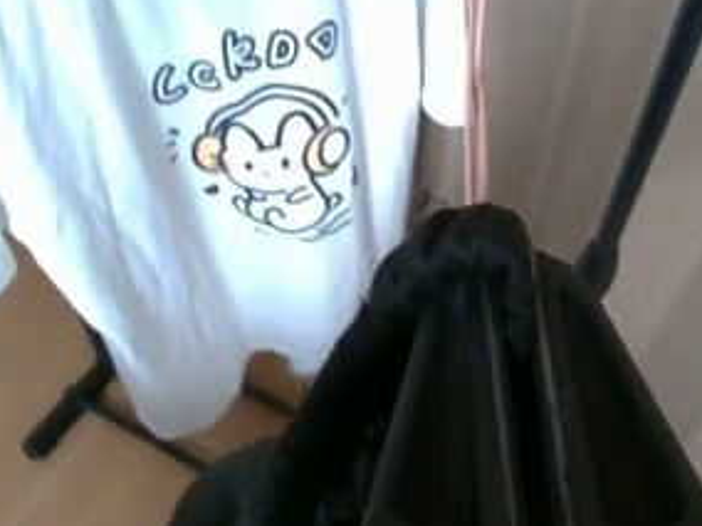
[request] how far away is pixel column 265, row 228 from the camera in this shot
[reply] Around 897 mm.
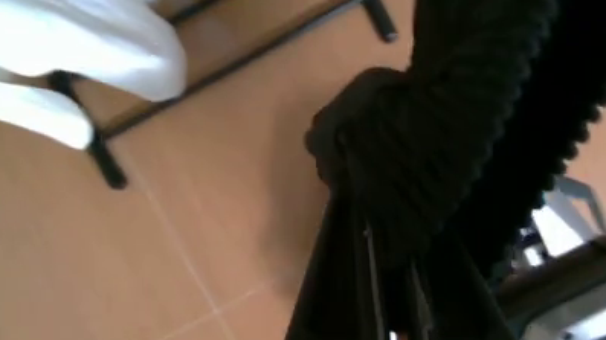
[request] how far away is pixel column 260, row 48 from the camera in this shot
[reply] Around 1252 mm.
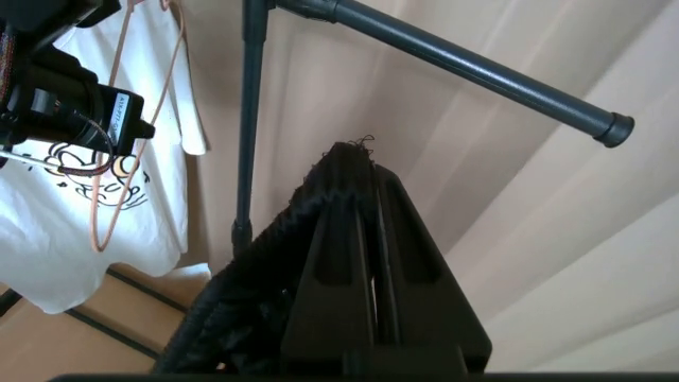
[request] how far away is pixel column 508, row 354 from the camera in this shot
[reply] Around 991 mm.
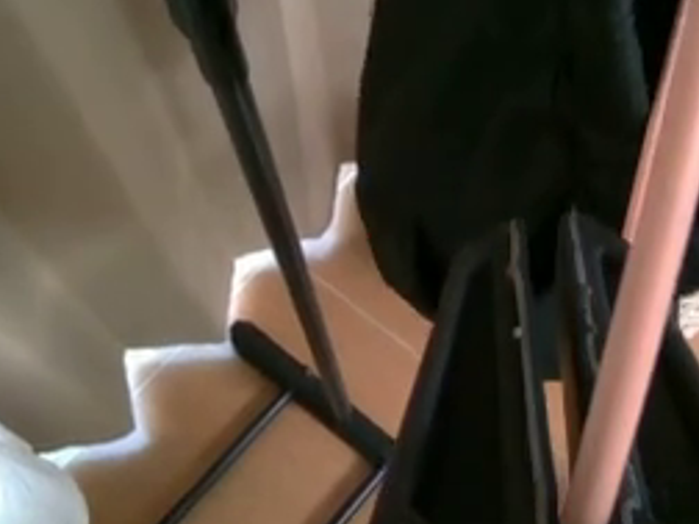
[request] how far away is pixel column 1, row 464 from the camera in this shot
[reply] Around 737 mm.
